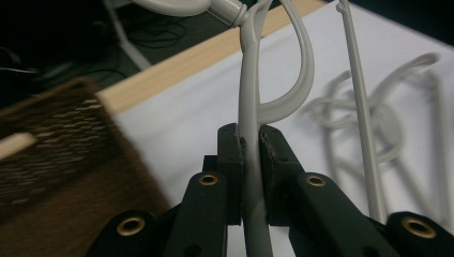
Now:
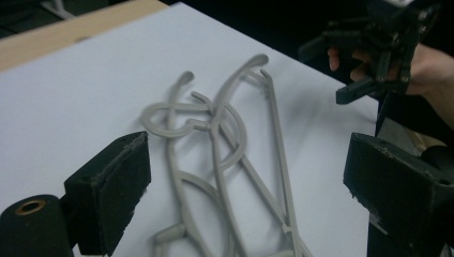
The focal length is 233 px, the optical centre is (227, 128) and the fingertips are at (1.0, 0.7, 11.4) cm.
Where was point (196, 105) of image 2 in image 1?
[352, 102]
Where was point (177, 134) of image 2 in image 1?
[337, 125]
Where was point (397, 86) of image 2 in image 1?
out of view
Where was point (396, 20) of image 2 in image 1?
out of view
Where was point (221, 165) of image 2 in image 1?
[376, 158]
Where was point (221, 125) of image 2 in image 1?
[377, 123]
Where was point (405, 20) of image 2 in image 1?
out of view
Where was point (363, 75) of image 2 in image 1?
out of view
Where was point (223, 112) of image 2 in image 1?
[379, 112]
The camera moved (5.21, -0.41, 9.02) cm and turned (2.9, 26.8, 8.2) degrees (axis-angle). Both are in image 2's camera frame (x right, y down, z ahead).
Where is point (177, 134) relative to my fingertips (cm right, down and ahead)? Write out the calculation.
In image 1: (337, 125)
Lens distortion: small
Corrected for the turn = (337, 125) rotated by (-2.9, -26.8, -8.2) degrees = (221, 130)
Shift in x = 221 - 177 = 44 px
Pixels from centre = 221 - 227 = -6 px
Depth = (focal length × move right - pixels from centre × move ahead) / shift = (233 × 5.21 - (-6) × 9.02) / 44 = (1213.93 - (-54.12)) / 44 = 1268.05 / 44 = 28.8 cm
Right of the camera = (x - centre x) × depth / focal length = (177 - 227) × 28.8 / 233 = -6.2 cm
Down from the camera = (y - centre y) × depth / focal length = (134 - 128) × 28.8 / 233 = 0.7 cm
Offset = (right, down, depth) - fingertips = (-6.2, 0.7, 28.8) - (1.0, 0.7, 11.4) = (-7.2, 0.0, 17.4) cm
Between the fingers? no
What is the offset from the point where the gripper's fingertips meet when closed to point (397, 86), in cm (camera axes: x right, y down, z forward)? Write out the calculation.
In image 1: out of view, so can't triangulate
Estimated depth ≈ 26.6 cm
Right of the camera ≈ 19.7 cm
Down from the camera ≈ -4.9 cm
Offset = (right, down, depth) - fingertips = (19.7, -4.9, 26.6) - (1.0, 0.7, 11.4) = (18.7, -5.6, 15.2) cm
Between the fingers? no
